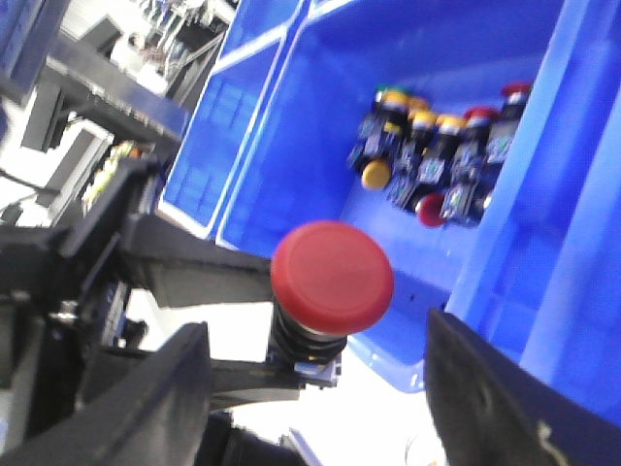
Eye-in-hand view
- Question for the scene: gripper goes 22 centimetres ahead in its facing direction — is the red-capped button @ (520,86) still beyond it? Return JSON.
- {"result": true}
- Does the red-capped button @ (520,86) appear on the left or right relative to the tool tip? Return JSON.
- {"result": "right"}
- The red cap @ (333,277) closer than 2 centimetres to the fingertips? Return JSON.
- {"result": false}
